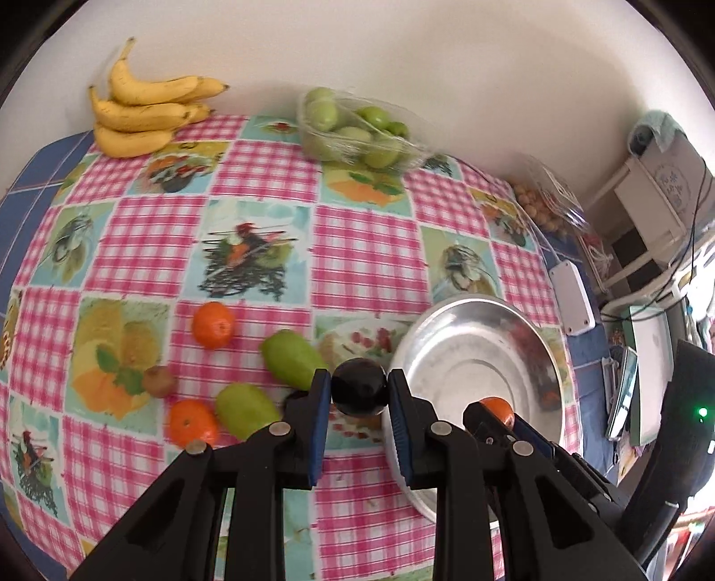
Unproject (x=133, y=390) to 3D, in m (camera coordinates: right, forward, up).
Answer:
(-0.184, 0.164, -0.069)

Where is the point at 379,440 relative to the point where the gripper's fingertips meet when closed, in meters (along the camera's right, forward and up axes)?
(0.020, 0.078, -0.076)

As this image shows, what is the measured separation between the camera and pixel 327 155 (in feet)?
0.994

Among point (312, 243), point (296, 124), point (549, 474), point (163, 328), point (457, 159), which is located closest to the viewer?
point (549, 474)

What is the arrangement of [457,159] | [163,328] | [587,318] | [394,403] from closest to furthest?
1. [394,403]
2. [163,328]
3. [587,318]
4. [457,159]

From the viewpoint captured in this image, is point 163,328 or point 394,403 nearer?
point 394,403

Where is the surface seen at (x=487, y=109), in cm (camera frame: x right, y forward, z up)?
(22.8, 34.2, 34.3)

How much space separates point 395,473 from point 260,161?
1.188 feet

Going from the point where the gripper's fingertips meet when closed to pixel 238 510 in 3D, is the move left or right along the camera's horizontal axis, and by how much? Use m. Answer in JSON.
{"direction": "left", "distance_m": 0.027}

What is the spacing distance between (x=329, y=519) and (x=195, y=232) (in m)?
0.288

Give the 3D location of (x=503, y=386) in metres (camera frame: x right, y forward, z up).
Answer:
(0.164, 0.264, -0.088)

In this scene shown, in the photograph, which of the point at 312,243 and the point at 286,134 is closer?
the point at 312,243

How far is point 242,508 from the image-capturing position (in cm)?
4.7

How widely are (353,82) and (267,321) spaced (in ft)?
1.225

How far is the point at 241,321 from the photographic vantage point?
0.217 m

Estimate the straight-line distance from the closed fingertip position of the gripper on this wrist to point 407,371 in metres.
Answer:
0.115

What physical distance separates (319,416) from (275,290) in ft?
0.551

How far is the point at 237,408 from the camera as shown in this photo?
6.37 inches

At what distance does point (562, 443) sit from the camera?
0.835 ft

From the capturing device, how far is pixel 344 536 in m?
0.165

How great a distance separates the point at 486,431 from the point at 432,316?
0.403 ft

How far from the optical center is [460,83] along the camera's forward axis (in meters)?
0.308

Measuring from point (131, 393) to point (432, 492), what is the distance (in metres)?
0.271

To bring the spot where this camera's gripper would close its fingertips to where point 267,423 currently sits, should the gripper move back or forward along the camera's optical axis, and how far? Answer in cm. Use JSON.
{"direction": "forward", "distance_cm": 3.6}

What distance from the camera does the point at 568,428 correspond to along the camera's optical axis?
266 mm

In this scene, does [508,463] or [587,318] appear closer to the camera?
[508,463]

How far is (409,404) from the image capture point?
0.093m
